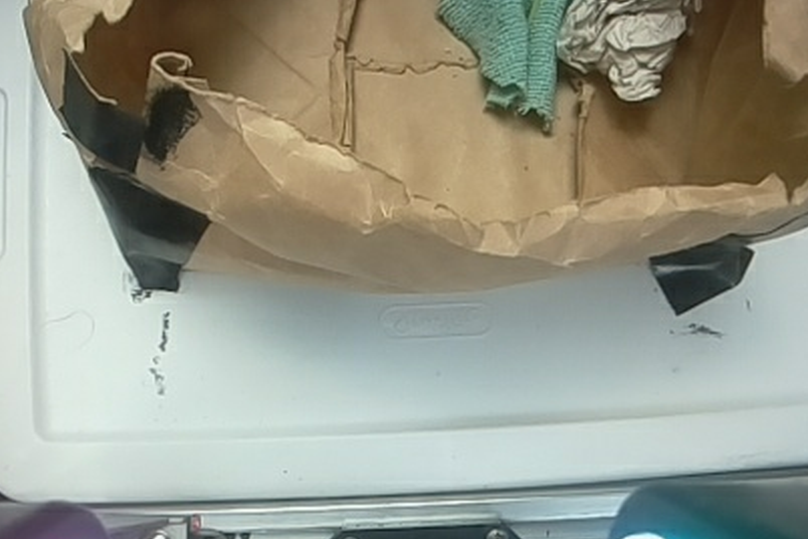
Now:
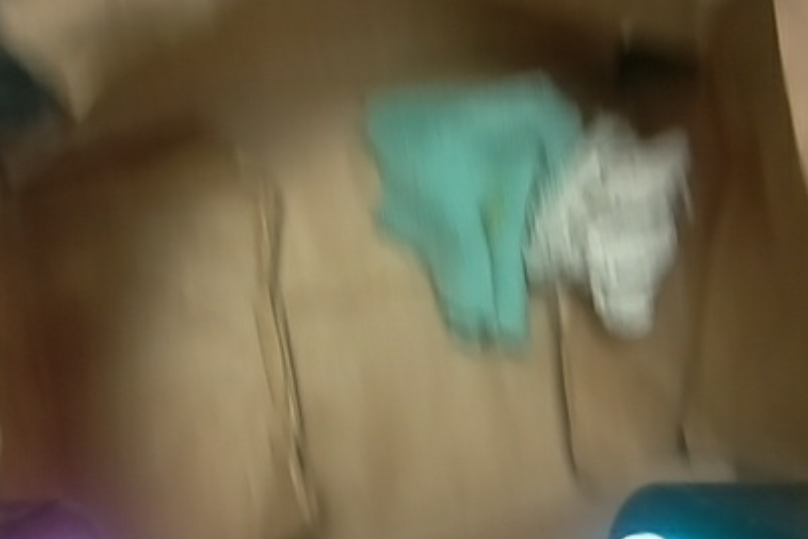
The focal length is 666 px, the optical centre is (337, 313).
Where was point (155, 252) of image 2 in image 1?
[261, 10]
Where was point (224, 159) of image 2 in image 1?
out of view
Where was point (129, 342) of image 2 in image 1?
[229, 75]
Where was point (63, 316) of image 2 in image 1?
[182, 50]
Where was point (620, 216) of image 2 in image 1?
[633, 0]
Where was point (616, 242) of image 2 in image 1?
[628, 21]
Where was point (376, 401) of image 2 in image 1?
[418, 148]
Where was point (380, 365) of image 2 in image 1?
[426, 120]
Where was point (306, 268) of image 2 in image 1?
[377, 38]
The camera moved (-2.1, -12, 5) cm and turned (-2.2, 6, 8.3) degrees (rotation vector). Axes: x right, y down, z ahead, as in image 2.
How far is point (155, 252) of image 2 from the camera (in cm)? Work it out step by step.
Match in image 1: (261, 10)
Lens distortion: small
With the camera's turn undone = (261, 10) rotated by (2.2, -6, -8.3) degrees = (140, -8)
Disparity in y = -8 − 252 = -260 px
Pixels from centre = -8 − 313 = -321 px
Depth = (focal length × move down − pixels from centre × move ahead) / disparity = (666 × (-12) − (-321) × 5) / (-260) = (-7992 − (-1605)) / (-260) = -6387 / (-260) = 24.6 cm
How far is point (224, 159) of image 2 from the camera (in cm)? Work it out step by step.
Match in image 1: out of view, so can't triangulate
Estimated depth ≈ 24.1 cm
